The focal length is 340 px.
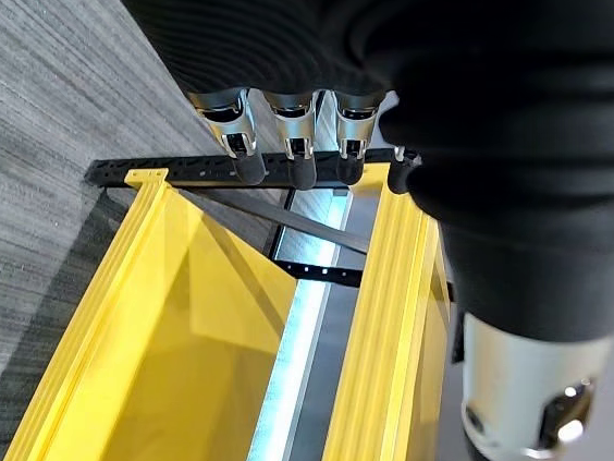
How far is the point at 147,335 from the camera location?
42.3 cm

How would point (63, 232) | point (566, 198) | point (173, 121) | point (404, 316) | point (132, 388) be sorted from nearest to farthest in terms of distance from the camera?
1. point (566, 198)
2. point (404, 316)
3. point (132, 388)
4. point (63, 232)
5. point (173, 121)

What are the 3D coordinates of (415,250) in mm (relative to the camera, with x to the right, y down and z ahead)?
(87, 16, 269)

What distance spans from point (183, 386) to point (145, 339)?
9.5cm

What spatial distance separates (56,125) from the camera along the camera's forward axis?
563 millimetres

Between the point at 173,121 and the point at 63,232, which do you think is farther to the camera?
the point at 173,121

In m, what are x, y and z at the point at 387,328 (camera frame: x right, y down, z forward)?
(0.059, 0.073, 0.246)

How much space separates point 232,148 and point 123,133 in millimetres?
608

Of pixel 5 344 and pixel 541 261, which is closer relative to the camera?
pixel 541 261

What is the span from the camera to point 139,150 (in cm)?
68.6

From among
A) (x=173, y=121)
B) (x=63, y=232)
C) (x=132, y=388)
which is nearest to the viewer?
(x=132, y=388)

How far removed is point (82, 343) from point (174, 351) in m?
0.12

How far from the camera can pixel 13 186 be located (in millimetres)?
508

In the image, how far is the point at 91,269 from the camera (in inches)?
23.12

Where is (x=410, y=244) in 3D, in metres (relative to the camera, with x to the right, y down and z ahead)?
(0.084, 0.012, 0.273)

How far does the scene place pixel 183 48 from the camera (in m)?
0.09

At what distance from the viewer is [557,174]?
46 millimetres

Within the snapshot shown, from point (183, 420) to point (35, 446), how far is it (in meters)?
0.18

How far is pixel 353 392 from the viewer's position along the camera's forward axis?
23.2cm

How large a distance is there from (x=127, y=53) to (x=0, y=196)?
13.76 inches

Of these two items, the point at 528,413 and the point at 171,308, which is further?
the point at 171,308

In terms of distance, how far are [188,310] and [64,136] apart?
352 millimetres

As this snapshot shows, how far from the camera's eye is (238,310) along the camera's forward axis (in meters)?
0.58
